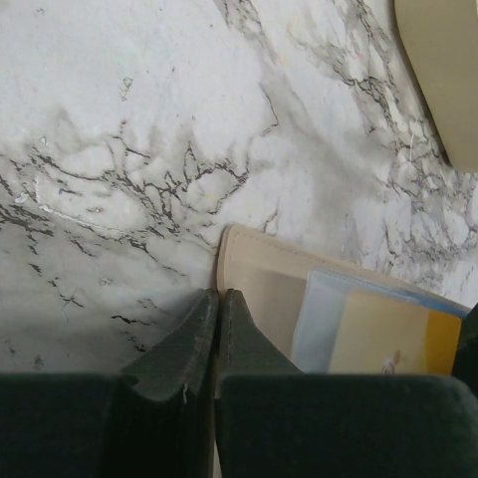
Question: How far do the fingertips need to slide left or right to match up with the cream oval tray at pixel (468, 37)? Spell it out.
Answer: Right one hundred twenty-two millimetres

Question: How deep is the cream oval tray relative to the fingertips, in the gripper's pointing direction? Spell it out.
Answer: One hundred thirty-four millimetres

